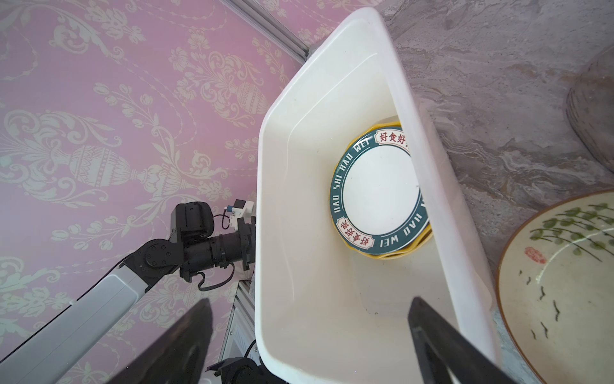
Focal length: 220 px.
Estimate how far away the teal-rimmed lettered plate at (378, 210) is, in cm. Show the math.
Actual size ≈ 18.0 cm
Edge pixels: (358, 138), (389, 253)
Size in the image = sqrt((389 - 358)^2 + (253 - 138)^2) = 119 px
Depth = focal length * actual size / size in the image = 220 * 18.0 / 119 = 33.3 cm
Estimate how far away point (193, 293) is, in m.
0.610
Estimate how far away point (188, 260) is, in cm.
39.4
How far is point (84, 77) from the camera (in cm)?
43.5
